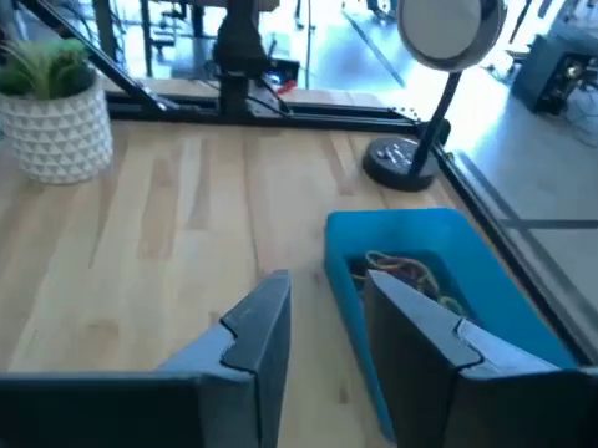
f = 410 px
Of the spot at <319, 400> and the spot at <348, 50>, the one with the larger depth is the spot at <348, 50>.
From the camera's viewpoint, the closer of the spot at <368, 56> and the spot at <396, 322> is the spot at <396, 322>.
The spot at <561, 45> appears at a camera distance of 3.22 m.
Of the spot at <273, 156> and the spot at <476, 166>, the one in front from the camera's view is the spot at <273, 156>.
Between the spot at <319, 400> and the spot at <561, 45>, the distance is 3.86 m.
